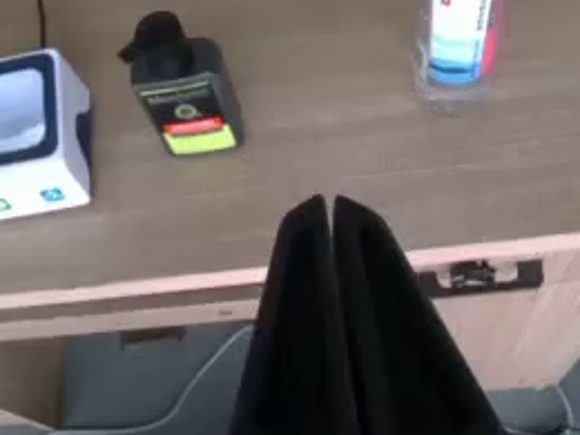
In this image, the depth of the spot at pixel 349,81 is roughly 600 millimeters.
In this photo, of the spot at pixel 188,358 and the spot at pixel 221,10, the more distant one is the spot at pixel 188,358.
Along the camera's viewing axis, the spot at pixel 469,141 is 568 millimeters out.
